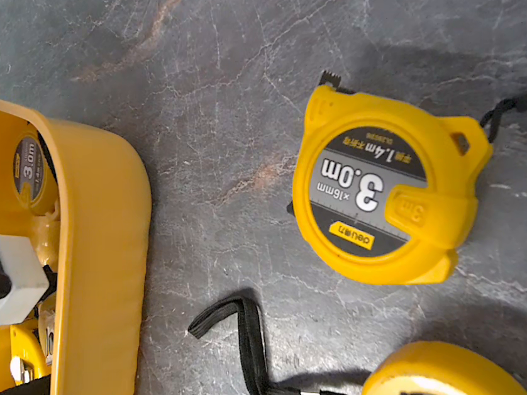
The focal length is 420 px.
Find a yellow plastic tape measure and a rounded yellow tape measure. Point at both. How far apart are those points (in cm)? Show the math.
Yellow plastic tape measure: pixel (391, 163), depth ≈ 13.7 cm
Rounded yellow tape measure: pixel (433, 368), depth ≈ 13.7 cm
Difference in the image plane ≈ 6.4 cm
Depth difference = 13.7 − 13.7 = 0.0 cm
Straight-line distance = √(difference in the image plane² + depth difference²) = √(6.4² + 0.0²) = 6.4 cm
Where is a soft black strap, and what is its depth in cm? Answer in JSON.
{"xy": [240, 305], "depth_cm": 21.3}
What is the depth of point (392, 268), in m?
0.138
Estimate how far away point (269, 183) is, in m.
0.206
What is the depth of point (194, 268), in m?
0.241
